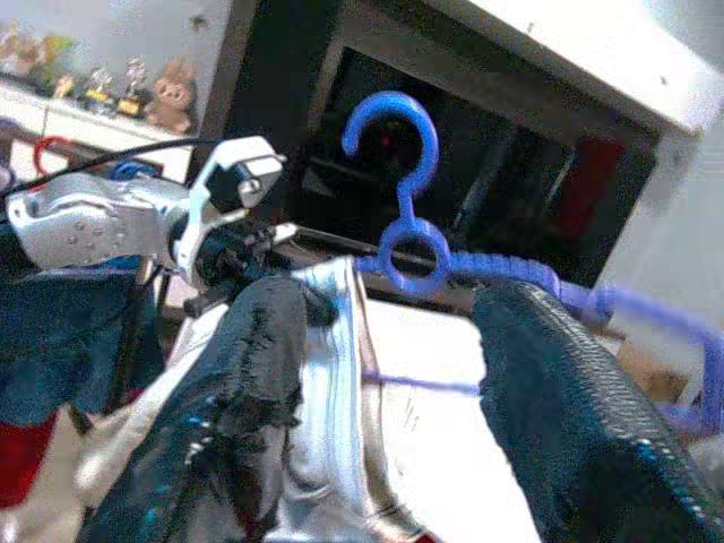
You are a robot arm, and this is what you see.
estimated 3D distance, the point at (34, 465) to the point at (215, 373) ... 1.10 m
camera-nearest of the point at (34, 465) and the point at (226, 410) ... The point at (226, 410)
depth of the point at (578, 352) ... 0.07 m
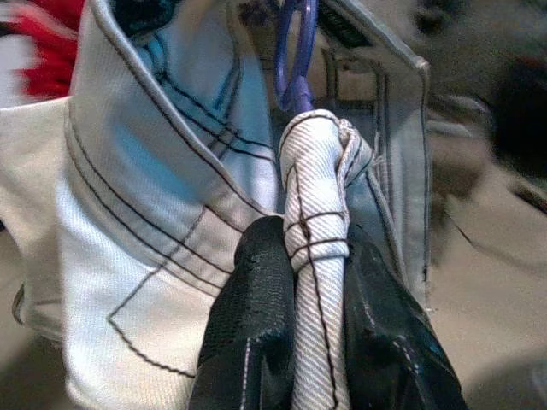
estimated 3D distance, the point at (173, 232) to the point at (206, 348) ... 0.04 m
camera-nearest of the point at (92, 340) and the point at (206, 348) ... The point at (206, 348)
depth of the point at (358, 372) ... 0.06 m
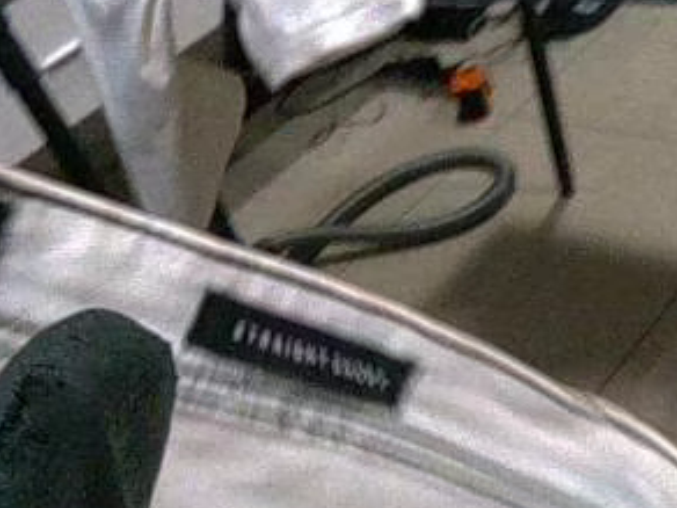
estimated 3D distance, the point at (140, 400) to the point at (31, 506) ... 0.02 m
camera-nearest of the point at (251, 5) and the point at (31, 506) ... The point at (31, 506)
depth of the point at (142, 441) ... 0.09 m
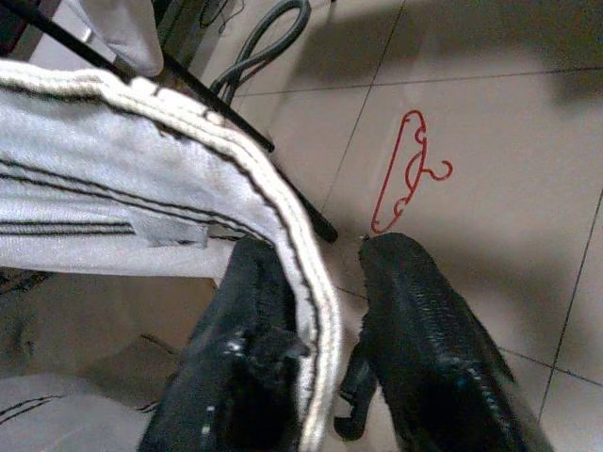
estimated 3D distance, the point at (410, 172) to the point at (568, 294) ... 0.40 m
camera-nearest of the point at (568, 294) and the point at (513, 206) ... The point at (568, 294)
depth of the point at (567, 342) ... 0.60 m
